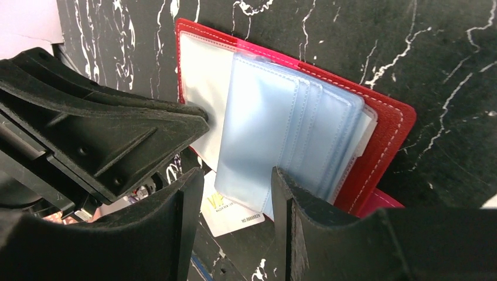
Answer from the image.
How much left-right adjustment before the fingers are lined up with the red wallet at pixel (395, 112), in cm?
Answer: Right by 6.6 cm
How far are the pincers' tips from the pale credit card at pixel (228, 216), in cm?
Answer: Approx. 8.1 cm
How far is the card holder at pixel (292, 114) in front of your fingers, counting only the direction they point, in cm?
Answer: Approx. 1.0 cm
how much do we shift the wrist sideways to center the fingers on the card holder at pixel (292, 114)
Measure in cm.
Answer: Right by 3.0 cm
